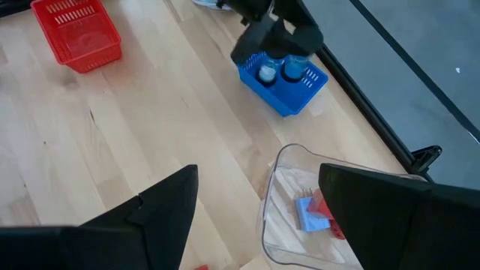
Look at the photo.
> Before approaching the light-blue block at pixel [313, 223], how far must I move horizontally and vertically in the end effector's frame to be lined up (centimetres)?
Right 11.5 centimetres, down 23.1 centimetres.
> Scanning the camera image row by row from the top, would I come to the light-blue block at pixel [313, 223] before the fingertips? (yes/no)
No.
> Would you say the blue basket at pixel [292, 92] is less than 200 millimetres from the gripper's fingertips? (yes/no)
No.
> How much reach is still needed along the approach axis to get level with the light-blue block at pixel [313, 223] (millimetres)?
236 millimetres.
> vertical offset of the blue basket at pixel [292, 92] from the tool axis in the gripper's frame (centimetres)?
Down 4.4 centimetres.
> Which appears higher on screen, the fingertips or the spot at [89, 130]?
The spot at [89, 130].
